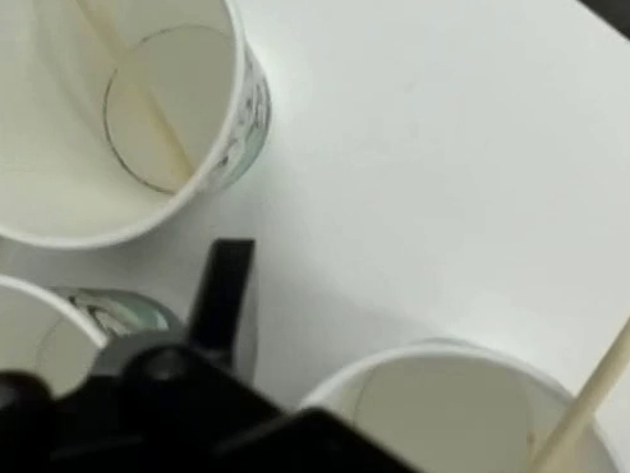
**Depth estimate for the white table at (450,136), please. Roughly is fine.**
13 inches.

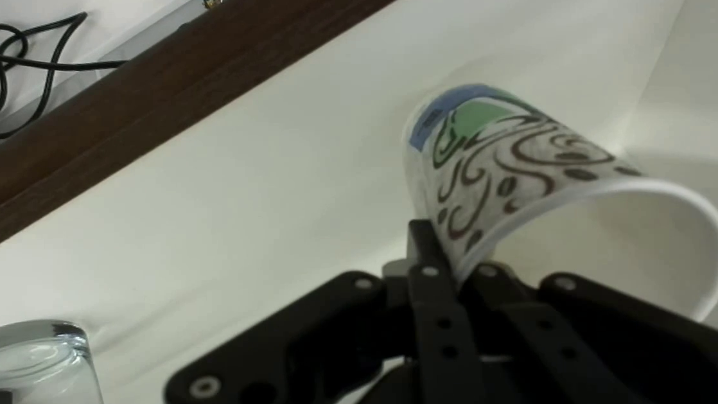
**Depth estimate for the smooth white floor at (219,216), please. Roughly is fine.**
10 inches.

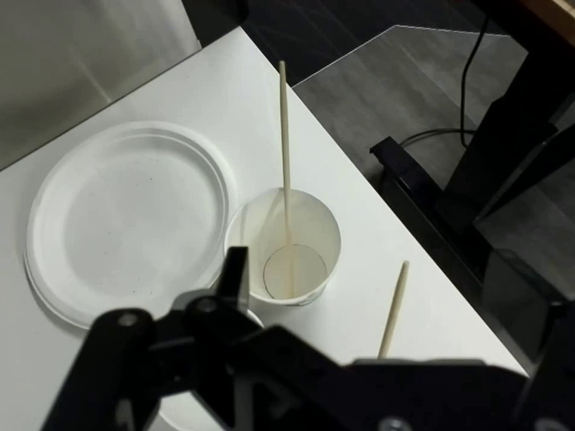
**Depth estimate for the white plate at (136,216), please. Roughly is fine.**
18 inches.

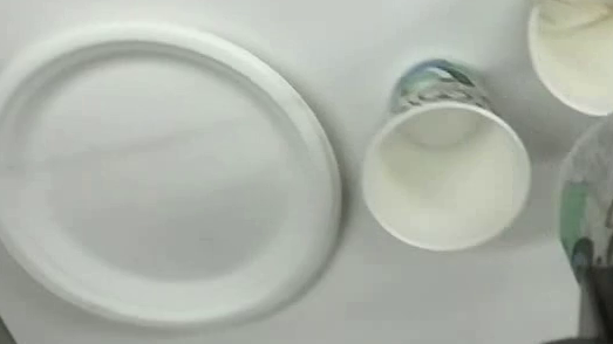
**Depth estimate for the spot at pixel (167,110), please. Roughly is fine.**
22 inches.

